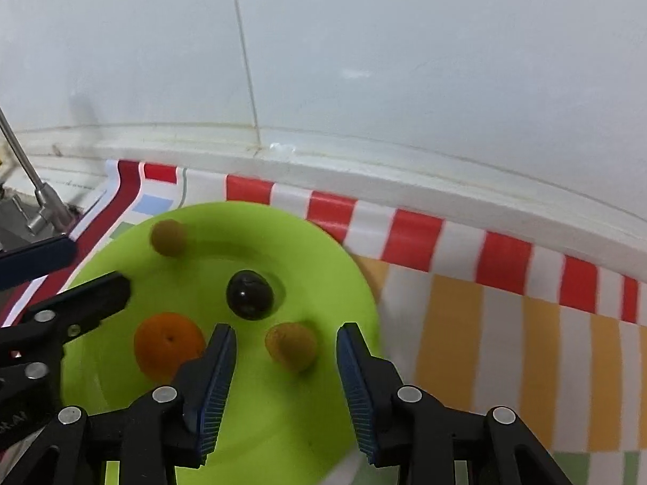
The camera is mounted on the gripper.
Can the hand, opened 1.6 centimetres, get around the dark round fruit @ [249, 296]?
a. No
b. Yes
a
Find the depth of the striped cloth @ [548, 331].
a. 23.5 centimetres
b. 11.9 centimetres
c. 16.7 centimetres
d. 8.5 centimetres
c
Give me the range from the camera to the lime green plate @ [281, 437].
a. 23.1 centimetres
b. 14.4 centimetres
b
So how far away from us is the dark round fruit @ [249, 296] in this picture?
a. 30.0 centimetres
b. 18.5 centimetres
b
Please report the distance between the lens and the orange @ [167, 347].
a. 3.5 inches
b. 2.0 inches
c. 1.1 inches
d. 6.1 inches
d
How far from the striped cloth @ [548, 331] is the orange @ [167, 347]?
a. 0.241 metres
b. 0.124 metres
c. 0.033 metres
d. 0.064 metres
a
